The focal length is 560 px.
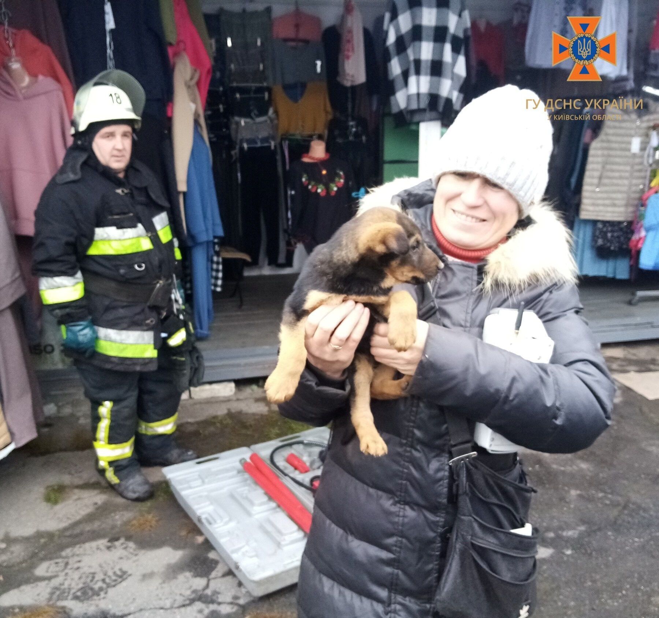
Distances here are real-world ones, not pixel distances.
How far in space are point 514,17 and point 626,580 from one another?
22.5 feet

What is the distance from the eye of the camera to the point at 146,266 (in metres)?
3.83

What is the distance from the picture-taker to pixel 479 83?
7215mm

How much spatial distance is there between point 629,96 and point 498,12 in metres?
2.09

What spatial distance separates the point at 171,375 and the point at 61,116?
7.21 feet

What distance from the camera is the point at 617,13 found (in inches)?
245

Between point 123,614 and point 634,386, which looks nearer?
point 123,614

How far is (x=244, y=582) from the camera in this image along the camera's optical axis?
122 inches

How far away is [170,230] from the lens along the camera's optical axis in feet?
13.8

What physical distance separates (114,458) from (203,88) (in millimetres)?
3617

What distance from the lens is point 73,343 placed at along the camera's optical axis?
3605 mm

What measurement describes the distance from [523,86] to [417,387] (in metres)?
7.39

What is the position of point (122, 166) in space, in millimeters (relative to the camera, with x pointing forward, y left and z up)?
(3766, 1387, 958)

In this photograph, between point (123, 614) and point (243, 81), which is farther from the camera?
point (243, 81)

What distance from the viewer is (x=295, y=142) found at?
754cm

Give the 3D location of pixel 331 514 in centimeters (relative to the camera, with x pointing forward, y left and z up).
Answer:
(185, -1, -68)

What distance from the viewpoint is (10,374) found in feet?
13.4

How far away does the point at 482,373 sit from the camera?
4.81 feet

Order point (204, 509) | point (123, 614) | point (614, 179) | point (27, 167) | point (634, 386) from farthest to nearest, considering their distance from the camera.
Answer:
1. point (614, 179)
2. point (634, 386)
3. point (27, 167)
4. point (204, 509)
5. point (123, 614)

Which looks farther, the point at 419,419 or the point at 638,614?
the point at 638,614

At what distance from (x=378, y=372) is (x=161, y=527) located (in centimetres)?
266

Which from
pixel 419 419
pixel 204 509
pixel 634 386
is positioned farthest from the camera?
pixel 634 386

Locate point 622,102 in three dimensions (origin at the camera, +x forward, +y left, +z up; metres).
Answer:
(7.08, -3.70, 2.60)
